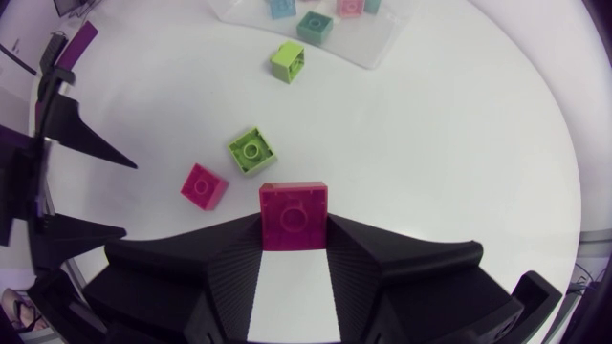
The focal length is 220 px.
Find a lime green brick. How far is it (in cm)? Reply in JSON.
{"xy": [253, 156], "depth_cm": 18.1}
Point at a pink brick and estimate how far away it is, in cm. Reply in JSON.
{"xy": [292, 201], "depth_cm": 9.8}
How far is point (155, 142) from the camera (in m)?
0.213
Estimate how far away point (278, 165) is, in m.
0.201
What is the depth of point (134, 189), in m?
0.203
